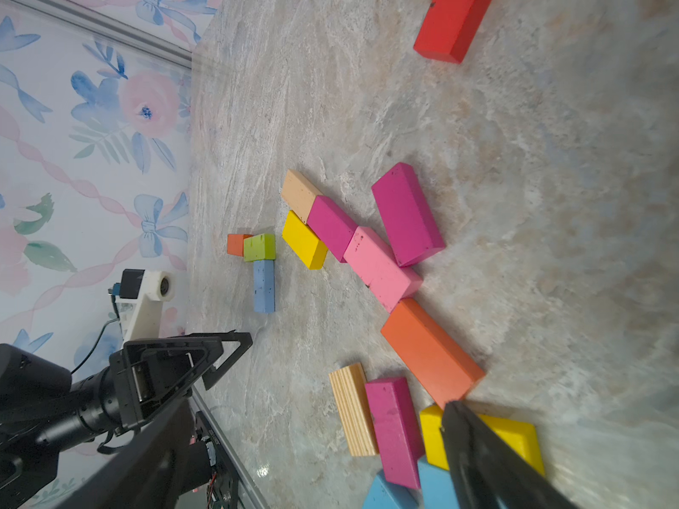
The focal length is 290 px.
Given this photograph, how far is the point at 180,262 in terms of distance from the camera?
0.709 meters

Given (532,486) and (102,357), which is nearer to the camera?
(532,486)

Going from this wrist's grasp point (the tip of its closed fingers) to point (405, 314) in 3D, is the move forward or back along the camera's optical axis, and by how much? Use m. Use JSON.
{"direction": "forward", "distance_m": 0.096}

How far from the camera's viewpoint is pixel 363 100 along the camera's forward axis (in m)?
0.248

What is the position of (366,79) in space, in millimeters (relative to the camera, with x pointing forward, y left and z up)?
(245, -22, 139)

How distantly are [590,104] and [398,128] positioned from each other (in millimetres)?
110

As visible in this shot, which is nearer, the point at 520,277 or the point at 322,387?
the point at 520,277

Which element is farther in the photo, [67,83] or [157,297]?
[67,83]

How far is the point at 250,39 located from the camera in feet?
1.349

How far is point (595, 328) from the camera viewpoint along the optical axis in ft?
0.454

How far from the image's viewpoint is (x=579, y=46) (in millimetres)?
144

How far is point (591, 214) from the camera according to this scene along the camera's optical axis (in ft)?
0.460

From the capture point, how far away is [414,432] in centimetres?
19.6

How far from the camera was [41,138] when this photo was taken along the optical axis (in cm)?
53.5

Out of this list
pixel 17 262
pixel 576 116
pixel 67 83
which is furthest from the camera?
pixel 67 83

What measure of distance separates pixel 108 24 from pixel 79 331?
2.028ft

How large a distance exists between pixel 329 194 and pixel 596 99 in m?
0.187

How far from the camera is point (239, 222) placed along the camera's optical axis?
0.429 m

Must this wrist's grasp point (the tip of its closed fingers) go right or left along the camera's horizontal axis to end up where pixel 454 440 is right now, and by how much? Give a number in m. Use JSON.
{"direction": "right", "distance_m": 0.040}

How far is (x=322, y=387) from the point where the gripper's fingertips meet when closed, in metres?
0.198

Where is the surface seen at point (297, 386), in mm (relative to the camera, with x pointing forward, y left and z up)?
(311, 48, -135)

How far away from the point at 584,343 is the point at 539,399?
0.111ft

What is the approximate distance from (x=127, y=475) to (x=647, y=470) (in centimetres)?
19.1

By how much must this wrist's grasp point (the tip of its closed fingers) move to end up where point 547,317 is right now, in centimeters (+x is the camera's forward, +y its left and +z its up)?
(5.5, -10.9, 2.1)

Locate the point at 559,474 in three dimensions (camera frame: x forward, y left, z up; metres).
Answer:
(0.144, -0.105, -0.099)

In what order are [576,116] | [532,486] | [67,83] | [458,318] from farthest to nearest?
1. [67,83]
2. [458,318]
3. [576,116]
4. [532,486]

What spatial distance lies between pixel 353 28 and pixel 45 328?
0.757 meters
